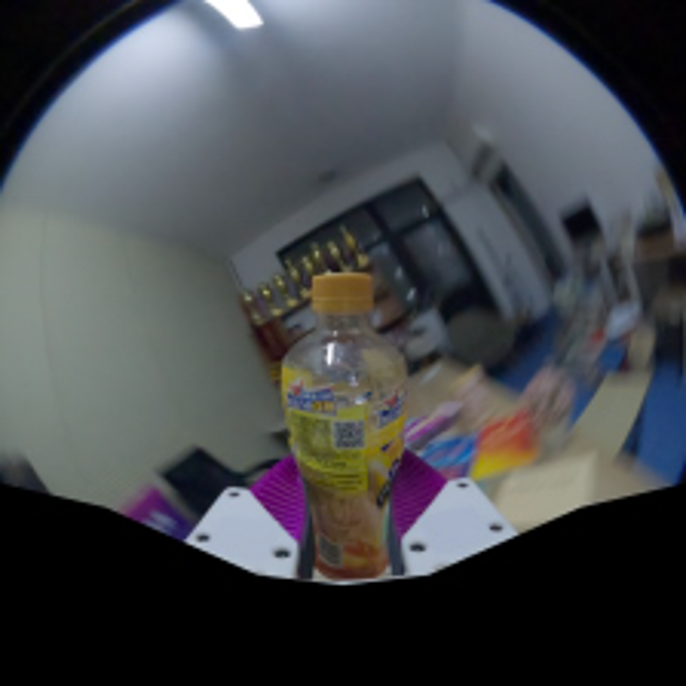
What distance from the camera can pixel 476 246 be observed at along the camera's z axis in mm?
2628

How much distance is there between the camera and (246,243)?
2.924 m

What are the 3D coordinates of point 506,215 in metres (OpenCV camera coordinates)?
(1.936, -1.492, 2.469)

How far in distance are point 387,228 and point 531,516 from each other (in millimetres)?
2943

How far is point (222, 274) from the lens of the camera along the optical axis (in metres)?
2.849

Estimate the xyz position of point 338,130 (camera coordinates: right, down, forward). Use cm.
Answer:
(-4.6, -193.6, 187.3)

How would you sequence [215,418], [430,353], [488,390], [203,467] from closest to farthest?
[488,390] → [203,467] → [215,418] → [430,353]

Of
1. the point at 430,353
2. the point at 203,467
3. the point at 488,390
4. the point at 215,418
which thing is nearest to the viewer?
the point at 488,390

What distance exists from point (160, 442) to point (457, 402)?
1598 millimetres

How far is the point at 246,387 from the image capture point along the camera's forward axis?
2.293m

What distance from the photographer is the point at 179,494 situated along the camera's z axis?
106.0cm

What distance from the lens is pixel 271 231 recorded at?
294.0 cm

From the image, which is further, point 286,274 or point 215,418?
point 286,274

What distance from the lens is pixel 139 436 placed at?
1.127 m

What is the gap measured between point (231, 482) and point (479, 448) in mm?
1374

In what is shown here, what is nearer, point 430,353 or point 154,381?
point 154,381

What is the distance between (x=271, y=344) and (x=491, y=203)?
10.055 ft

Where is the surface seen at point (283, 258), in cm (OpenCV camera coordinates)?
(-69.1, -95.5, 293.2)

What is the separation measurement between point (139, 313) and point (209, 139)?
1402 millimetres

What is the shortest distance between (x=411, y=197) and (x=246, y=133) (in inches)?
77.21

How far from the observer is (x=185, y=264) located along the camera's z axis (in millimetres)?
2289

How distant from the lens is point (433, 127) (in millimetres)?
2210
